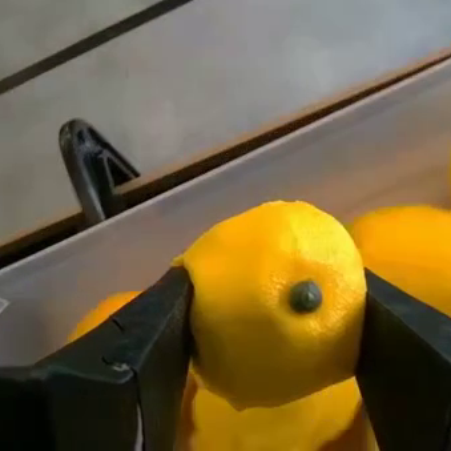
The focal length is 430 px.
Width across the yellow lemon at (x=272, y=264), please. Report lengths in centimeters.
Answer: 3.7 centimeters
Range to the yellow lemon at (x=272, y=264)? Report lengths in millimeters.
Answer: 90 millimeters
